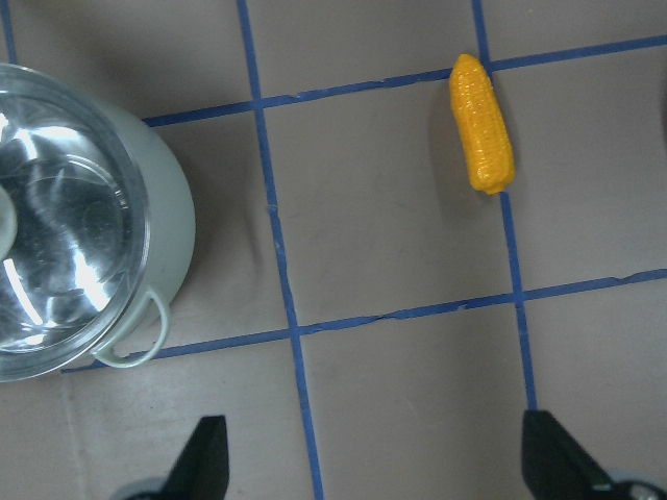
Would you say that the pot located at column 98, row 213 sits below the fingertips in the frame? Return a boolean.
false

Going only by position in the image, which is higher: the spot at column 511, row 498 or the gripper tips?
the gripper tips

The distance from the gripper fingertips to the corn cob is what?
13.9 in

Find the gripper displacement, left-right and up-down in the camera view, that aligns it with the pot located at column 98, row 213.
9.5 in left and 2.6 in up

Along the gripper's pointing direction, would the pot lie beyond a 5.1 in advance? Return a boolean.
true

